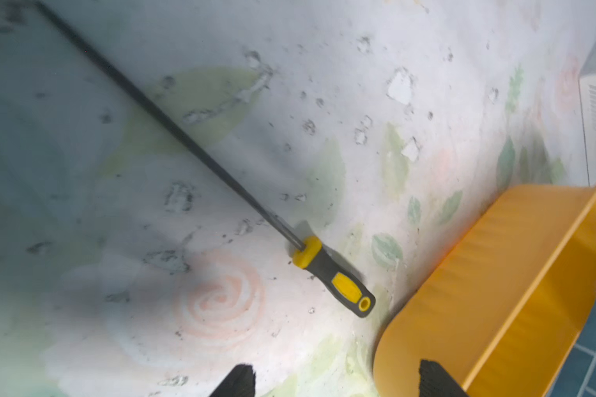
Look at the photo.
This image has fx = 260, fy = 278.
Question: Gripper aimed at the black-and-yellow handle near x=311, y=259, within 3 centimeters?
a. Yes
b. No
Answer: a

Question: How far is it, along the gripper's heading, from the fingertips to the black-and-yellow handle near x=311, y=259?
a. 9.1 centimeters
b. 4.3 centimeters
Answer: b

